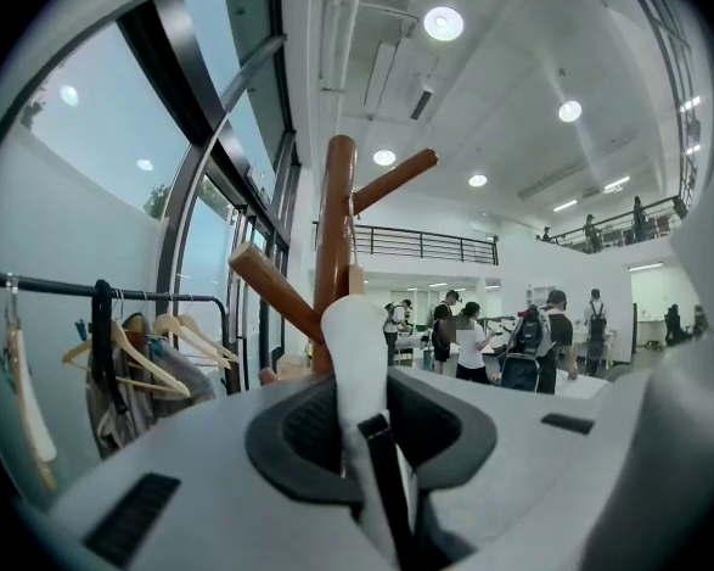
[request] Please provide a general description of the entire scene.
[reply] The photograph shows a bright, high-ceilinged indoor space with tall windows on the left and an upper level bordered by railings. A brown post with angled pegs stands near the centre, beside a black rail holding hangers and garments. Several people are gathered in the background, and a pale gripper with dark parts occupies the foreground.
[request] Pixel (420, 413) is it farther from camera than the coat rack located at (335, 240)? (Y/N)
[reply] N.
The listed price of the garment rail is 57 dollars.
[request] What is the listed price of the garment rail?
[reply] 57 dollars
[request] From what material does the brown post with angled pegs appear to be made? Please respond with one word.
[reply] Wood
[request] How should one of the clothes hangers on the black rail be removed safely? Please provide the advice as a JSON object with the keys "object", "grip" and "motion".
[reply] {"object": "clothes hanger", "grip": "Hold it gently near the base of its hook.", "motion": "Lift the hook clear of the rail before drawing the hanger away, taking care not to snag neighbouring garments."}
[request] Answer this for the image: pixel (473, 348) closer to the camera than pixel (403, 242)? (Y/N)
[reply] Y.
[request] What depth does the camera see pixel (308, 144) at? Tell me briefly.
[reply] Roughly 291 centimetres.
